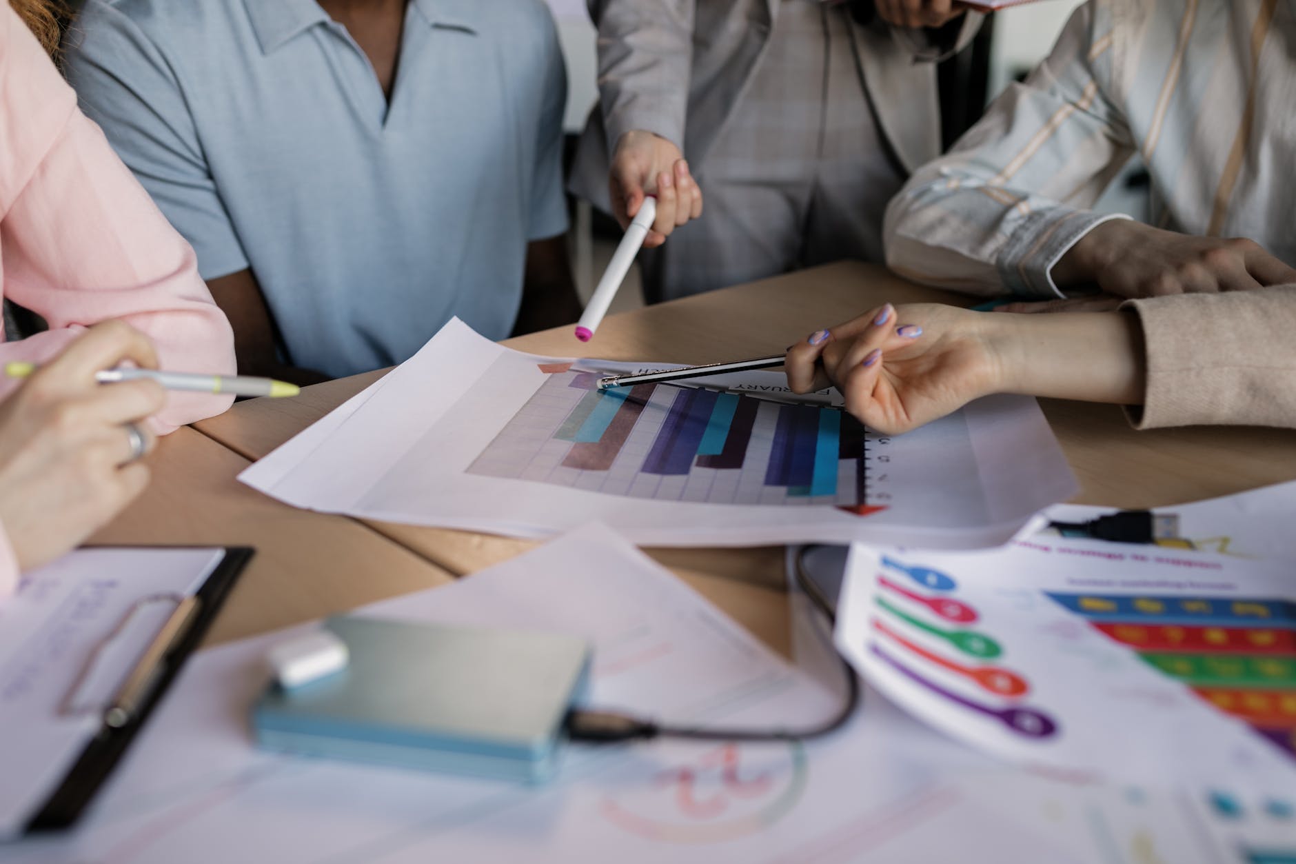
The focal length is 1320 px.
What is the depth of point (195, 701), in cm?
45.3
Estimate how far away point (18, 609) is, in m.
0.498
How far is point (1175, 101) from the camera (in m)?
0.841
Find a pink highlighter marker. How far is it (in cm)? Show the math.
Position in the image: (617, 270)
Edge pixels: (581, 340), (655, 198)
Span in pixels = √((655 − 581)² + (340 − 198)²) = 160 px
Physical span ≈ 8.8 cm
Distance from the camera = focal length × physical span / span in pixels = 1320 × 8.8 / 160 = 72.6 cm
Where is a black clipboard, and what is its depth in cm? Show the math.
Position in the image: (125, 736)
Edge pixels: (42, 831), (249, 549)
Span in pixels = √((249 − 42)² + (831 − 549)²) = 350 px
Physical span ≈ 11.4 cm
Distance from the camera = focal length × physical span / span in pixels = 1320 × 11.4 / 350 = 43.0 cm
